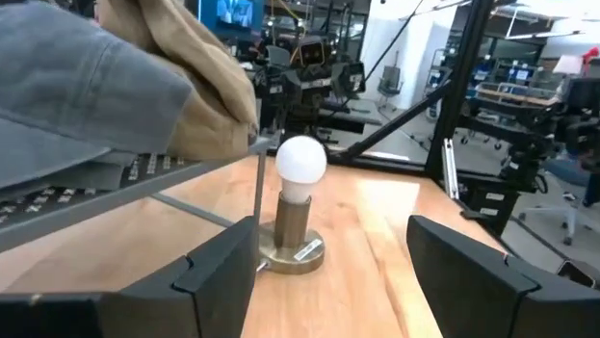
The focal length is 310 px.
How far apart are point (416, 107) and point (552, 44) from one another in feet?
18.139

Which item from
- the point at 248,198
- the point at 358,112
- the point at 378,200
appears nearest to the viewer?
the point at 248,198

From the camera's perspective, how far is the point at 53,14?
0.167 metres

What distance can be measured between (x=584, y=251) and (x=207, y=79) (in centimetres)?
355.2

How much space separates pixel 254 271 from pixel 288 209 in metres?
0.272

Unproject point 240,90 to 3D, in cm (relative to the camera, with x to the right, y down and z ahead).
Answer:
(-5.0, -6.6, 26.3)

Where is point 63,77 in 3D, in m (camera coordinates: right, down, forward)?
(-0.127, -0.049, 0.166)

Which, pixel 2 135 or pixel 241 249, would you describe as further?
pixel 2 135

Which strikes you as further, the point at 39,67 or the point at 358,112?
the point at 358,112

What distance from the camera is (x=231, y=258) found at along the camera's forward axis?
7.8 centimetres

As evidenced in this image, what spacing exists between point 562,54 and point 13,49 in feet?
20.501

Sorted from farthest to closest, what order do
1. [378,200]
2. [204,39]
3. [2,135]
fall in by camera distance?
[378,200]
[204,39]
[2,135]

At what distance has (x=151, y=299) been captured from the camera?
4.7 cm

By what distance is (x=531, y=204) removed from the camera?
11.050 ft

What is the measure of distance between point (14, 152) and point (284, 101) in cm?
45.0

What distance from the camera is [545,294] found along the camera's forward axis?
55 millimetres

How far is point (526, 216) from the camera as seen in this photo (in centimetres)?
319.4

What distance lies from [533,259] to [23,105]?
306.6 cm

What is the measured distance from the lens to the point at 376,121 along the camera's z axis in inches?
44.03

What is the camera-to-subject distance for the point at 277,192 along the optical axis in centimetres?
57.1

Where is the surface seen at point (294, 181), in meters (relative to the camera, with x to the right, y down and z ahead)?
(-0.006, 0.014, 0.349)

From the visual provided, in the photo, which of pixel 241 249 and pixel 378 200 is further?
pixel 378 200

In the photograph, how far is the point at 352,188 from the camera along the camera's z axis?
0.648 m
